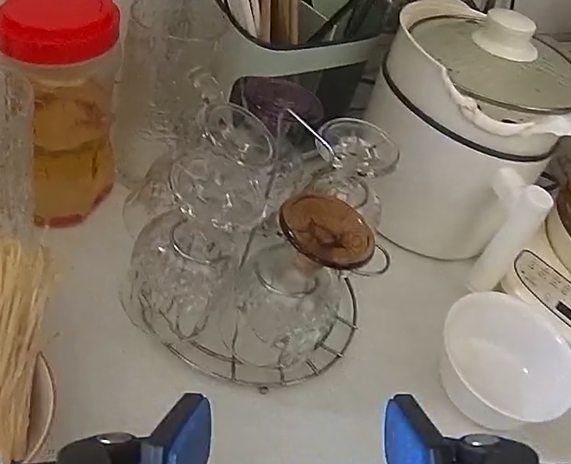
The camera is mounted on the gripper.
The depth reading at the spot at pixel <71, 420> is 15.1 inches.
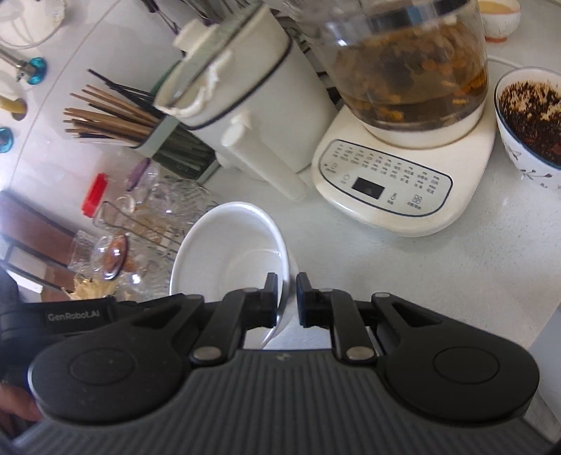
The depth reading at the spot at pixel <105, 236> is 11.8 inches.
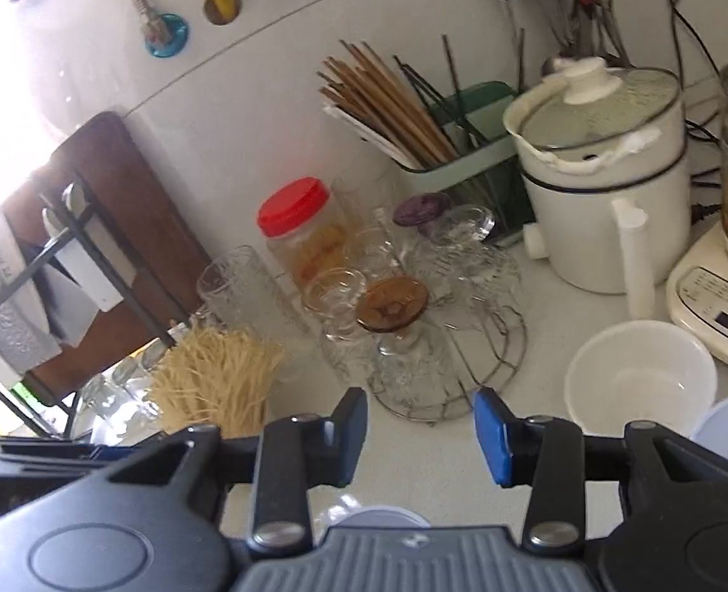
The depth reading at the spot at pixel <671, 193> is 13.3 inches.
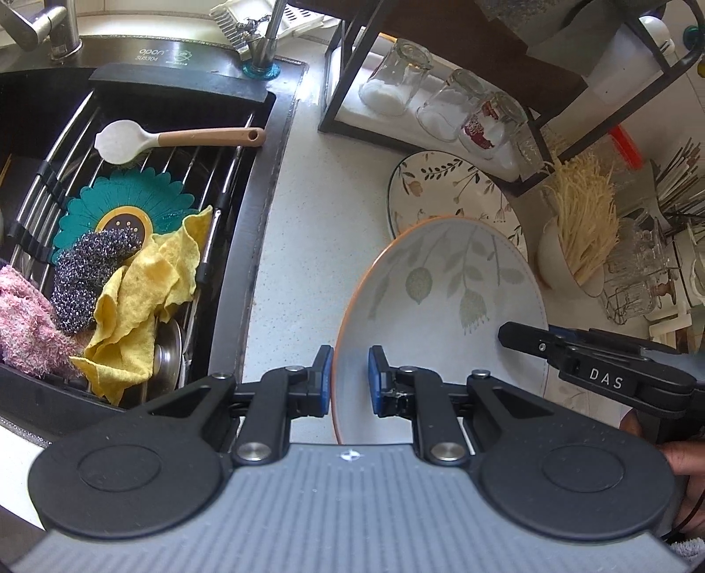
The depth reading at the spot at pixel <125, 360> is 9.3 inches.
